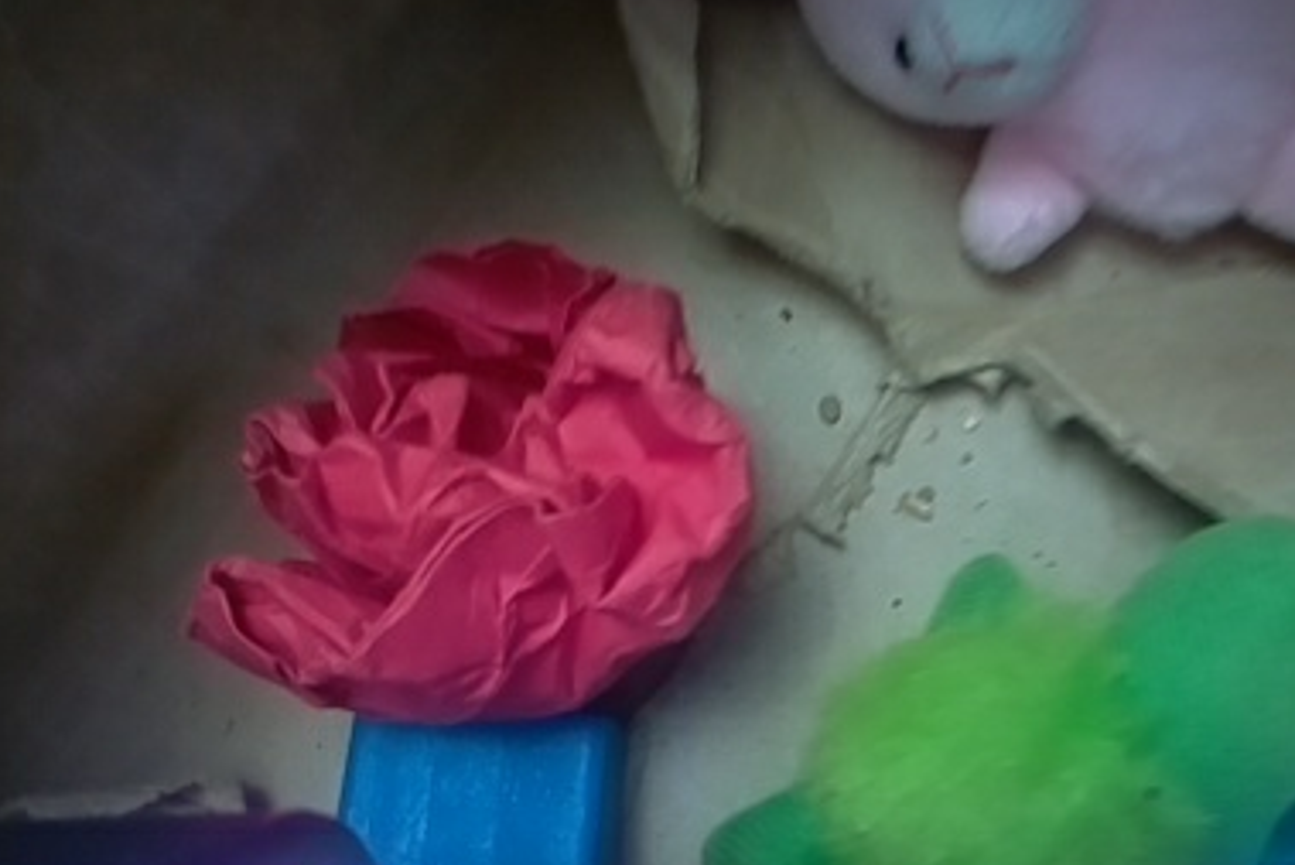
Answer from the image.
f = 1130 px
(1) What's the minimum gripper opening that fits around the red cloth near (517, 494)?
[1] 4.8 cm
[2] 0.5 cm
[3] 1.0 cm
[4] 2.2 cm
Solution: 1
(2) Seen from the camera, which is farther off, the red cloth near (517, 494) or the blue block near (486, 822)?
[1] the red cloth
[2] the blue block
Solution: 2
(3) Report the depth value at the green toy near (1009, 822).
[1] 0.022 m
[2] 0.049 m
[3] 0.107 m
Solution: 3
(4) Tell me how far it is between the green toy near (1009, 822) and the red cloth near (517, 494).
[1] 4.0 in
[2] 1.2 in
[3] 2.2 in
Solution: 3
